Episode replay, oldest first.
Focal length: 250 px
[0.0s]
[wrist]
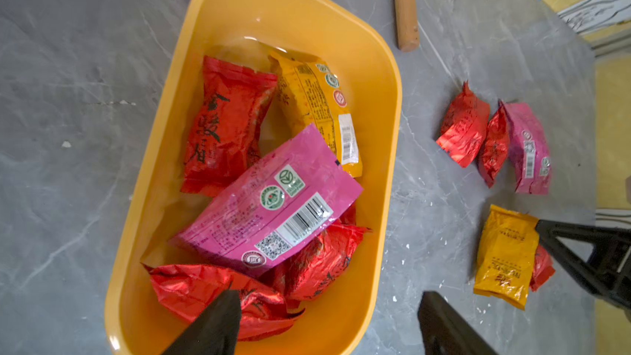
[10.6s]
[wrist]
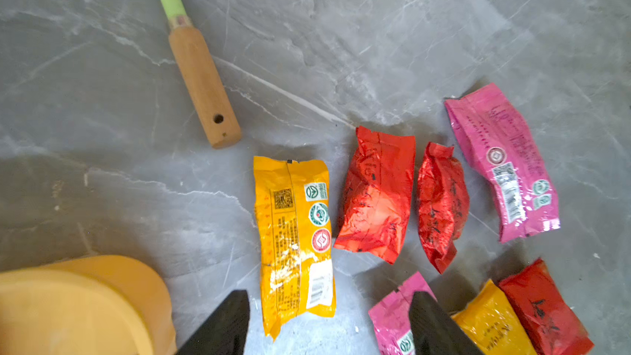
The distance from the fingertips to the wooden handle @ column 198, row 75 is 16 centimetres.
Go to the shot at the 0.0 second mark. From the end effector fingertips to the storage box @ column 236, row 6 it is 19 centimetres.
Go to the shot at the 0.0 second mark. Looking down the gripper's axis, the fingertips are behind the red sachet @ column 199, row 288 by 4 centimetres.
